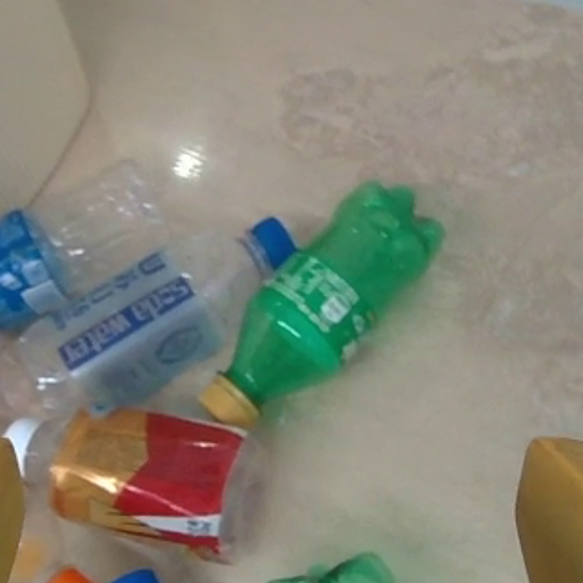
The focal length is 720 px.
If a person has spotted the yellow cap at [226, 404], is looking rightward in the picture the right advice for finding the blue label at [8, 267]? no
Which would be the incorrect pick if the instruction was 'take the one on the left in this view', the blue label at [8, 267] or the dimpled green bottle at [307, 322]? the dimpled green bottle
